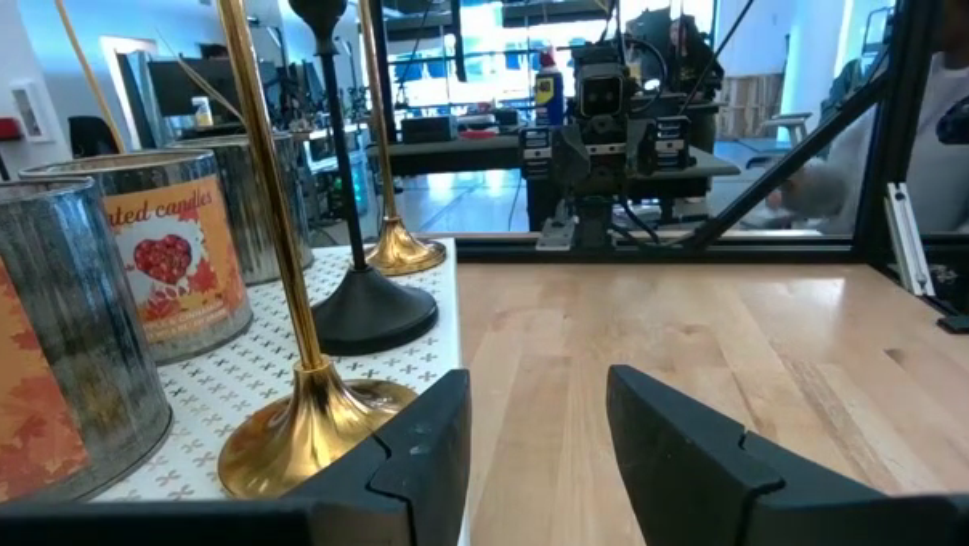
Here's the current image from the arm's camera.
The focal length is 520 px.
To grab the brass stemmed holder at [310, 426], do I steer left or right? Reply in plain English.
Hmm, left.
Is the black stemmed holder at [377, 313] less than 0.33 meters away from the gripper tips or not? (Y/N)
Y
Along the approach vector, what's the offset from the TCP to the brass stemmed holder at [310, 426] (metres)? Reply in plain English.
Approximately 0.030 meters.
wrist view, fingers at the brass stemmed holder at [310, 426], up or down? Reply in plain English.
The answer is down.
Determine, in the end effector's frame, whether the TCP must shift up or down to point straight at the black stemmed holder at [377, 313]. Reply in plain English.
Go down.
